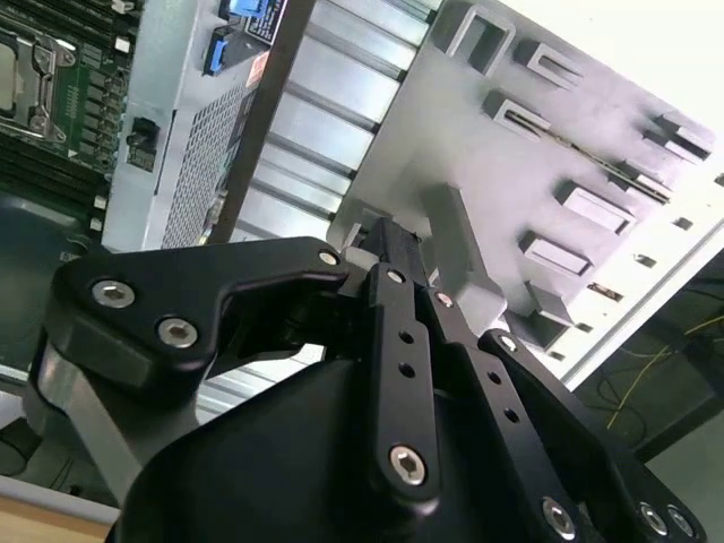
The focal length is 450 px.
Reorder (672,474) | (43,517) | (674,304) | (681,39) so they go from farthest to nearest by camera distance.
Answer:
(672,474) > (674,304) > (43,517) > (681,39)

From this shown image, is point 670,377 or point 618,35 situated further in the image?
point 670,377

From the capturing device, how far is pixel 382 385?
77 mm

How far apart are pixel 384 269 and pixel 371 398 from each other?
0.178 ft

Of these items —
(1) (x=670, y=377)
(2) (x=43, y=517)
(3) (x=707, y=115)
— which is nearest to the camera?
(3) (x=707, y=115)

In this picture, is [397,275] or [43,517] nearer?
[397,275]

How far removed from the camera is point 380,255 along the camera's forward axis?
0.14 meters

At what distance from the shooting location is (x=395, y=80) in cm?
30.6

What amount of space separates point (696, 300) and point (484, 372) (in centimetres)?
154.9

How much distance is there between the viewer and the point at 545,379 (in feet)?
0.36

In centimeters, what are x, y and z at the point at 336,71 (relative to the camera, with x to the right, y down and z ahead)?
(-1.6, -13.4, 30.4)

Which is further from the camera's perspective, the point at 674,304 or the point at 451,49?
the point at 674,304

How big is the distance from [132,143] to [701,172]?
0.38m

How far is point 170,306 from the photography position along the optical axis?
3.01 inches

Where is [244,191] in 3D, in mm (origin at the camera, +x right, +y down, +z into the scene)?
(-86, -57, 332)

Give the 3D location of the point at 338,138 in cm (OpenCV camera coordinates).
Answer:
(-1.6, -9.5, 32.9)

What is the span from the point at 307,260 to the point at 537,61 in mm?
234

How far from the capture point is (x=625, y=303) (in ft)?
1.30

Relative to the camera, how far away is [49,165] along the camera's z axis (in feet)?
1.07

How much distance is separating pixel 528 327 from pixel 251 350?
0.33m

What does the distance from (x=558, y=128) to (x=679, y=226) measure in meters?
0.14

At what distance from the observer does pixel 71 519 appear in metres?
0.90

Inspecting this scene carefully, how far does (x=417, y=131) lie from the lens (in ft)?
1.04
